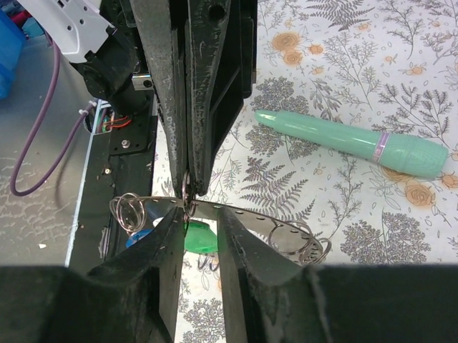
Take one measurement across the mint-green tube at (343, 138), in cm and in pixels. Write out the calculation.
Real size ≈ 22.9 cm
Edges: (257, 119), (444, 162)
Size in the image = √((444 - 257)² + (162 - 119)²) = 192 px
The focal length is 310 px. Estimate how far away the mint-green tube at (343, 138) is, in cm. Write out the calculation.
Distance = focal length · real size / size in the image = 310 · 22.9 / 192 = 37.0 cm
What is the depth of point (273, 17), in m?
0.559
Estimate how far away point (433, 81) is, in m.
0.418
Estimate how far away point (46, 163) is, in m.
0.564
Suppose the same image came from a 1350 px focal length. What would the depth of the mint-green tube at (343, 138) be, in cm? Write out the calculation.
Distance = focal length · real size / size in the image = 1350 · 22.9 / 192 = 161.0 cm
